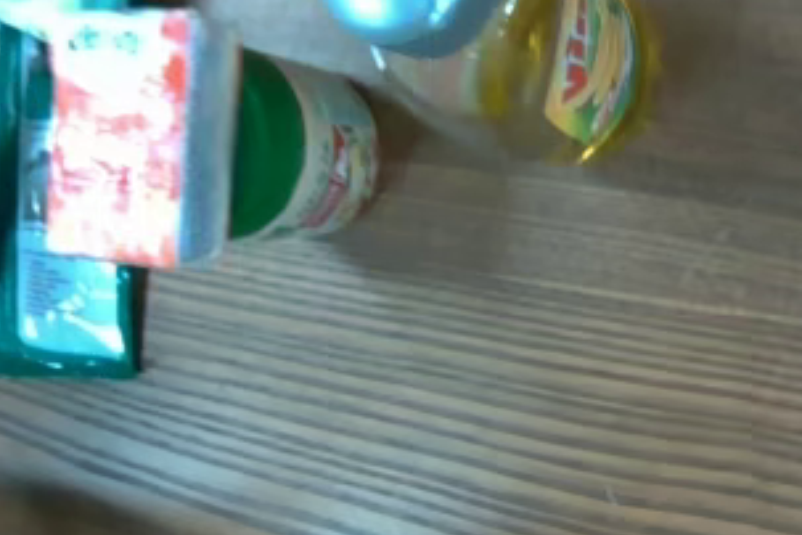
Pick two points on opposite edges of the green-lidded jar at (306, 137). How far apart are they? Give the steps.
Physical span ≈ 5.8 cm
Edges: (301, 235), (311, 68)
Span in pixels = √((311 − 301)² + (235 − 68)²) = 167 px
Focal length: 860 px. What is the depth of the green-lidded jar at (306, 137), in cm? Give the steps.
Distance from the camera = focal length × physical span ÷ span in pixels = 860 × 5.8 ÷ 167 = 29.9 cm
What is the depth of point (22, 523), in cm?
43.8
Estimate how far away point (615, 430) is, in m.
0.31
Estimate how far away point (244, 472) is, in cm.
37.7
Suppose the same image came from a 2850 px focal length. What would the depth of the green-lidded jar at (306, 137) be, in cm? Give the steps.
Distance from the camera = focal length × physical span ÷ span in pixels = 2850 × 5.8 ÷ 167 = 99.0 cm
